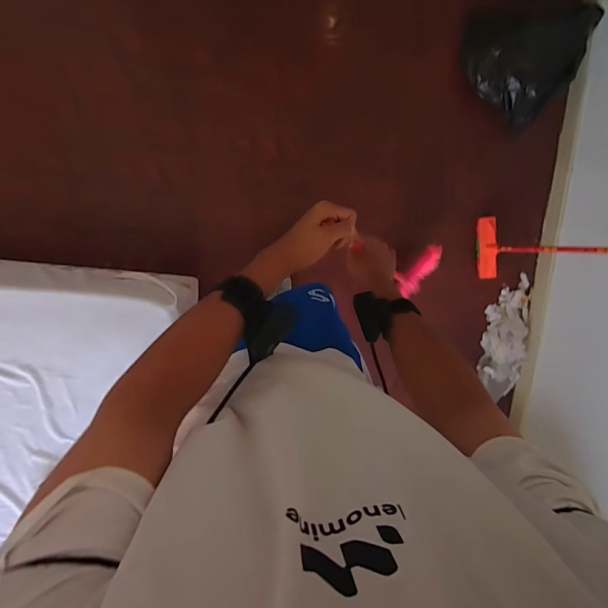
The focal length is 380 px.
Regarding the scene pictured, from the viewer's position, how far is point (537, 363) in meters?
1.558

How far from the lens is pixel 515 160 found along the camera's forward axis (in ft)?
4.682

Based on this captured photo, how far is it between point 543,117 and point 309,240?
140.2 cm

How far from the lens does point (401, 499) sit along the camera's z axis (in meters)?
0.262

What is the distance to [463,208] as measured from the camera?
1.455m

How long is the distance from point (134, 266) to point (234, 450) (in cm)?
129.0

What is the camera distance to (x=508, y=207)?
1.499 m

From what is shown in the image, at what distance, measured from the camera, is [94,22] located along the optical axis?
1359 millimetres

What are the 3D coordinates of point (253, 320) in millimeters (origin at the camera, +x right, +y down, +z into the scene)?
(-56, 17, 436)

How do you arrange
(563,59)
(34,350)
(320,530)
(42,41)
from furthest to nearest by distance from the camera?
(42,41), (563,59), (34,350), (320,530)

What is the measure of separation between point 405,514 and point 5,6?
1951mm

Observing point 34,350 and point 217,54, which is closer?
point 34,350

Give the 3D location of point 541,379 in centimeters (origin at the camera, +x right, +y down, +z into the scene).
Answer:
(99.3, 31.1, 154.6)

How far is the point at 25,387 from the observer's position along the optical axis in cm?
99.8

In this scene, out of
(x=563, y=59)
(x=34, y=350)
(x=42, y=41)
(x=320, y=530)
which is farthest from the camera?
(x=42, y=41)

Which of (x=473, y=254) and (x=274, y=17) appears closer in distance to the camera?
(x=274, y=17)

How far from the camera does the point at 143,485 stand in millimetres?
276

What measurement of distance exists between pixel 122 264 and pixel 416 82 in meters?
1.227

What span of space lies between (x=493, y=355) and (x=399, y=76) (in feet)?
3.819

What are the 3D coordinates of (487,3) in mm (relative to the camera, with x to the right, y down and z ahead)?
(613, -1004, 1192)

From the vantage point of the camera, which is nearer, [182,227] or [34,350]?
[34,350]

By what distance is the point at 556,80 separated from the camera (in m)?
1.261

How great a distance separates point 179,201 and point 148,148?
0.226 metres
